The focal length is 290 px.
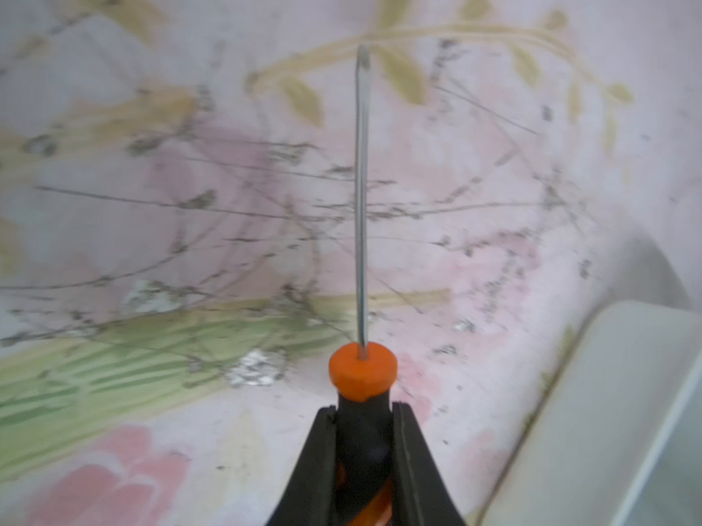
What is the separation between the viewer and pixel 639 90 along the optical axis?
20.2 centimetres

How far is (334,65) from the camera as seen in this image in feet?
0.420

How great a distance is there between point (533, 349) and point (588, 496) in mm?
80

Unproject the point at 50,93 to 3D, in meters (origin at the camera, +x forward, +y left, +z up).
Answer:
(0.100, 0.099, 0.052)

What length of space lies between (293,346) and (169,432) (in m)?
0.061

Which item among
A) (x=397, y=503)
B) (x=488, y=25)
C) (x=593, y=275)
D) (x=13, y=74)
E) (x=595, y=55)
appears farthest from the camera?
(x=593, y=275)

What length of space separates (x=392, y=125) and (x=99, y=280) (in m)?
0.137

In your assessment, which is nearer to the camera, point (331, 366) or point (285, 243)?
point (331, 366)

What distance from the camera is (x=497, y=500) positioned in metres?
0.211

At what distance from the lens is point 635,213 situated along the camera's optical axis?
0.227m

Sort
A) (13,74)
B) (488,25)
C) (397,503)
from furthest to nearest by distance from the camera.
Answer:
(488,25)
(13,74)
(397,503)

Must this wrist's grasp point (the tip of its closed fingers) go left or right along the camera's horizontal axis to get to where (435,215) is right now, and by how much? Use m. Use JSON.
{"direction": "right", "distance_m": 0.043}

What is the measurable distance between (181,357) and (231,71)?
0.366ft

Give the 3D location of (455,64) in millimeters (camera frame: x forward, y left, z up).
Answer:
(148, -54, 96)

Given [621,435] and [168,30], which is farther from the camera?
[621,435]

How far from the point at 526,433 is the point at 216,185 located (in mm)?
266

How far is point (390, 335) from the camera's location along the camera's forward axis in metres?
0.165

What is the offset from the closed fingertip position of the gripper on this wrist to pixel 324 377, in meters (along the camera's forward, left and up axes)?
(0.059, 0.017, -0.007)

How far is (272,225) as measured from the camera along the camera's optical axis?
13.2cm

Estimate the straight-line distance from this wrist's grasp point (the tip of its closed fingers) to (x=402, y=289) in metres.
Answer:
0.079

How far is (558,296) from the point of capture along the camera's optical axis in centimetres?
21.1

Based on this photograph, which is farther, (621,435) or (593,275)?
(593,275)

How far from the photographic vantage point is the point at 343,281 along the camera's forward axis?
14.9 cm

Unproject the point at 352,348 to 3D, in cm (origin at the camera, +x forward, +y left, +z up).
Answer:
(9.0, -0.1, -2.4)

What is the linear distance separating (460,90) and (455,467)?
22.4 cm

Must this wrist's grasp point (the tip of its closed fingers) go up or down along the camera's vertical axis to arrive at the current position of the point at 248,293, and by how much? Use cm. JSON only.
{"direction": "up", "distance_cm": 3.6}

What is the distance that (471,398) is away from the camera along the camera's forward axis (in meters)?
0.198
